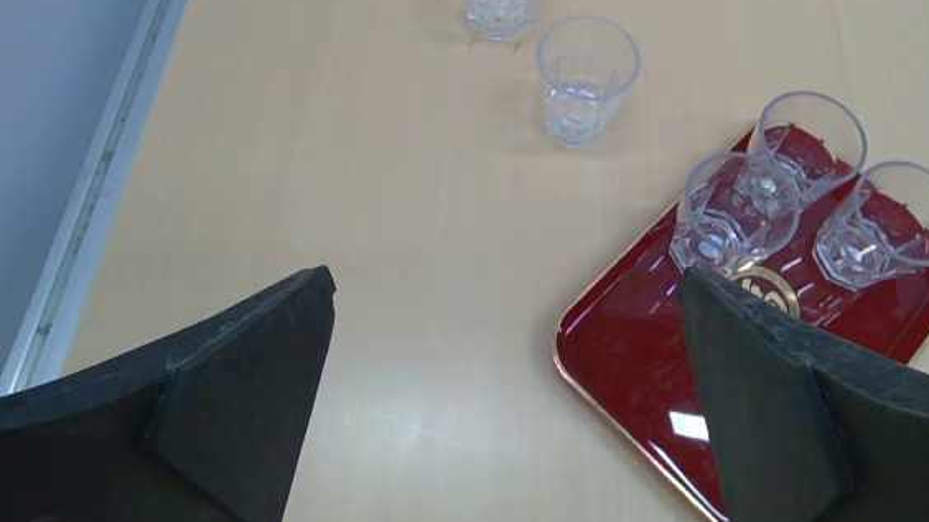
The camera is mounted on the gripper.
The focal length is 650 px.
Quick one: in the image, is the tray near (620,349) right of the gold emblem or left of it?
left
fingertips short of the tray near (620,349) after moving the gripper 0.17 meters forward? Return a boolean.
false
